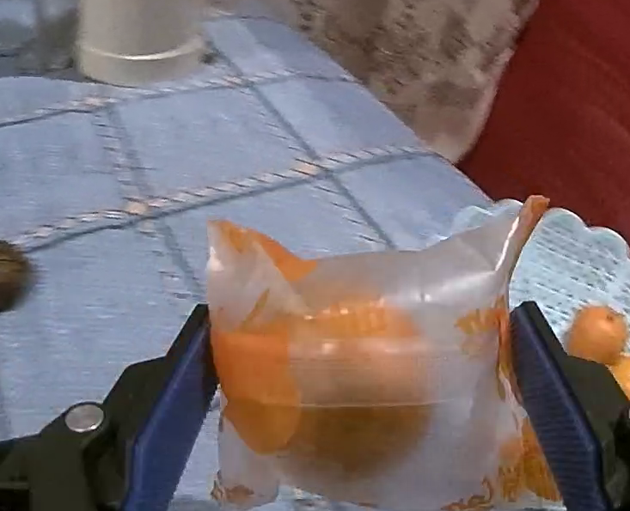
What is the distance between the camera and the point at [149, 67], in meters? 0.414 m
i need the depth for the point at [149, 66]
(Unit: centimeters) 41.3 cm
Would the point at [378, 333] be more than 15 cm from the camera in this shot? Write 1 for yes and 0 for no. 0
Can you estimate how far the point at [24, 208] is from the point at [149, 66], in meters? 0.177 m
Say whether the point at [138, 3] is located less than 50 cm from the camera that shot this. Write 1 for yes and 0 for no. 1
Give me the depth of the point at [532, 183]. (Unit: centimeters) 107.9 cm
